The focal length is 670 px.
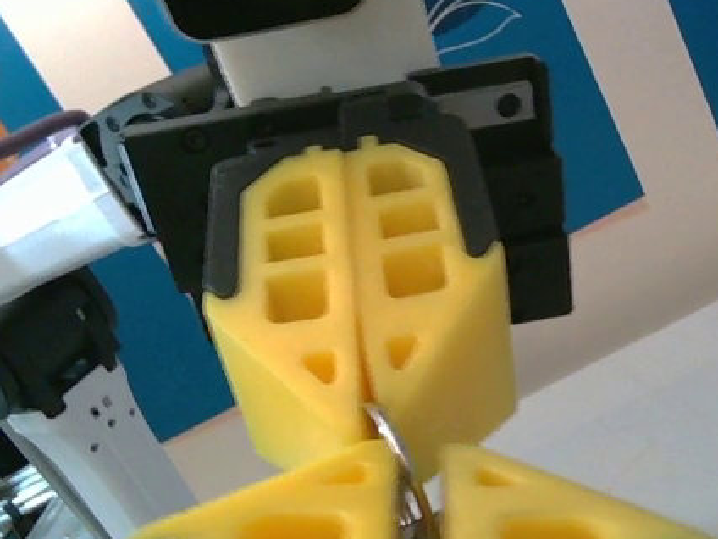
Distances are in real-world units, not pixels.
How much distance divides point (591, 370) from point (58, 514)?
3.020 feet

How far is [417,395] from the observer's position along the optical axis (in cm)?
9.6

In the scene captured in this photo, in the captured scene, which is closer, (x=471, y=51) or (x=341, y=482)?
(x=341, y=482)

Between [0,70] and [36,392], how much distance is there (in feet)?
1.499

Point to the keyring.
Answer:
(405,478)

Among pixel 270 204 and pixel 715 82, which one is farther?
pixel 715 82

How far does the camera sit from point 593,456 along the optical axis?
63.4 centimetres

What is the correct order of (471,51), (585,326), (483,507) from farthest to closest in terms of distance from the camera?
(585,326) > (471,51) > (483,507)

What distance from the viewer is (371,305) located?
0.106m

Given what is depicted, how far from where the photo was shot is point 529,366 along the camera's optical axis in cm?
84.0

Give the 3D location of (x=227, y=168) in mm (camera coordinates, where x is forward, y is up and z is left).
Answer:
(135, 20, 26)

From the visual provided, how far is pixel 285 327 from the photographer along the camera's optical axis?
0.107 m

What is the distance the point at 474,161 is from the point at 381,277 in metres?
0.032

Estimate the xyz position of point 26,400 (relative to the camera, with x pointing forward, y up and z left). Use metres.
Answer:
(0.425, -0.079, 0.201)

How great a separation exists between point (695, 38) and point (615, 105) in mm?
116

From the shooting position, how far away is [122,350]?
832 mm

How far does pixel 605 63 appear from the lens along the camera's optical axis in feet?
2.362

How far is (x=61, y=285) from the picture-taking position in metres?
0.438
